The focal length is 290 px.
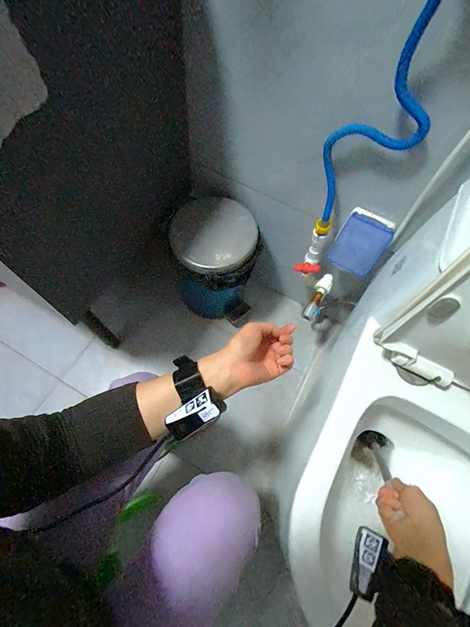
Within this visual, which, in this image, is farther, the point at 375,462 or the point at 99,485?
the point at 375,462

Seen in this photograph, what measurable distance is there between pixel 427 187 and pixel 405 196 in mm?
39

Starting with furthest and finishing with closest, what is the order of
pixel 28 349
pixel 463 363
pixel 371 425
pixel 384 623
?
pixel 28 349 > pixel 371 425 > pixel 463 363 > pixel 384 623

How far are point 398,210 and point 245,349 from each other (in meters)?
0.444

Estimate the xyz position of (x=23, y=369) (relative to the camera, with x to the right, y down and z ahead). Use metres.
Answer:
(-0.723, 0.196, 0.956)

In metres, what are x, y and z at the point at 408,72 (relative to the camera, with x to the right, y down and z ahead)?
(0.235, -0.323, 0.415)

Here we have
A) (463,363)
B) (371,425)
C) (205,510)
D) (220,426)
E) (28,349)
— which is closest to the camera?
(205,510)

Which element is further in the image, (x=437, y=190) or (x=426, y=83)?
(x=437, y=190)

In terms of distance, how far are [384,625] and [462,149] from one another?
621mm

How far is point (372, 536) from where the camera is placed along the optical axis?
0.356 metres

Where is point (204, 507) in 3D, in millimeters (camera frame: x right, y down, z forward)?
(-46, 293, 423)

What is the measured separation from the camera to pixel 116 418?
14.86 inches

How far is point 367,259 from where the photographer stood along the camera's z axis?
67.2 centimetres

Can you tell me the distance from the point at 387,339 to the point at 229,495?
349 mm

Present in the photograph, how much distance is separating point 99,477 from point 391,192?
677 mm

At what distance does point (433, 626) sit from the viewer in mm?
288

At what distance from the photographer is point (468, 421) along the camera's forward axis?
1.666ft

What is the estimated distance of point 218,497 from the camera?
0.430 metres

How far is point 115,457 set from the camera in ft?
1.231

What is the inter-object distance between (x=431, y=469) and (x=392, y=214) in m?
0.541

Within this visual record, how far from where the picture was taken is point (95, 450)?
0.363 metres

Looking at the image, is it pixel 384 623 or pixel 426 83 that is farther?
pixel 426 83

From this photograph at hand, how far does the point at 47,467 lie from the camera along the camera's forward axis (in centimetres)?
33.2
